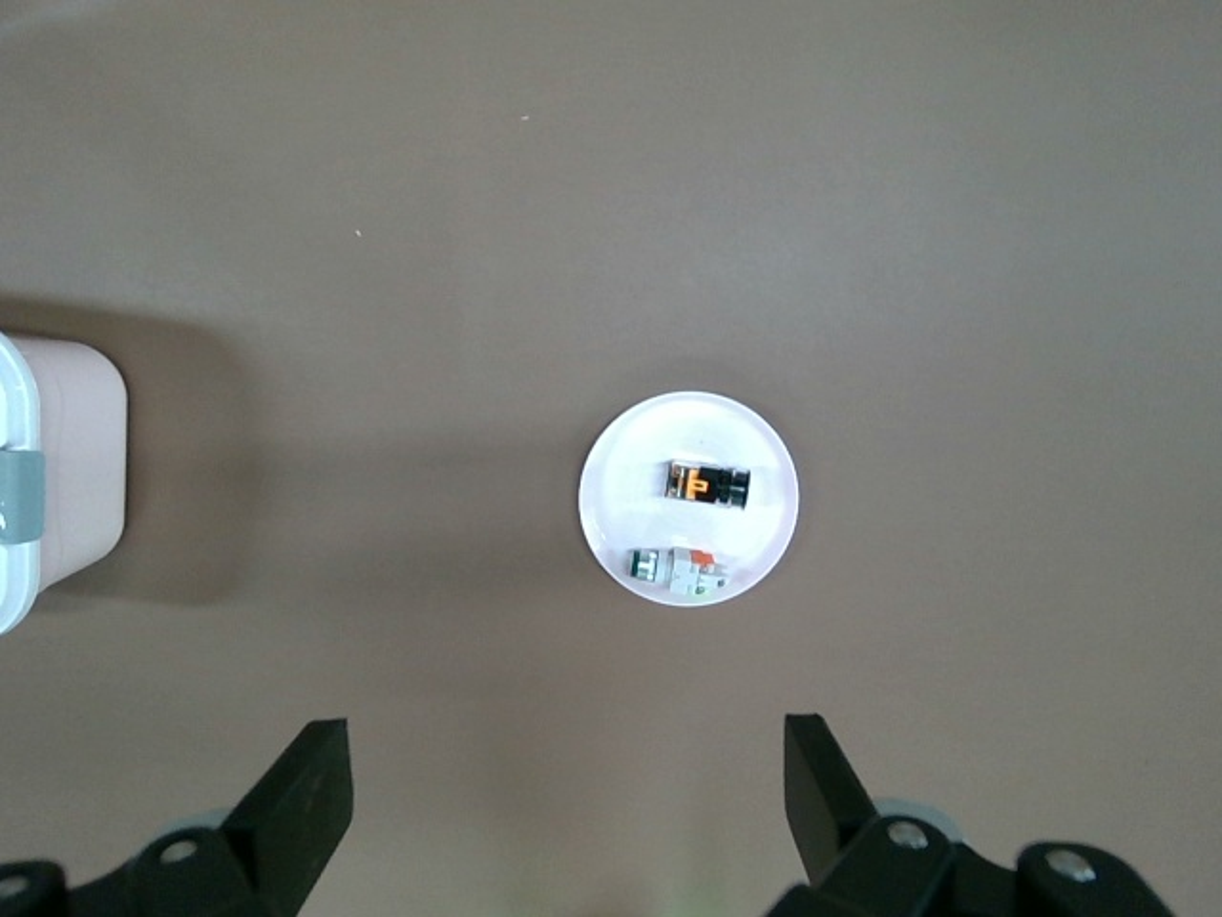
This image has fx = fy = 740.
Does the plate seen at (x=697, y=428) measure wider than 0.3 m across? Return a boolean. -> false
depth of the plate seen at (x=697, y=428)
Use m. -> The camera is separated from the plate seen at (x=697, y=428) by 0.629 m.
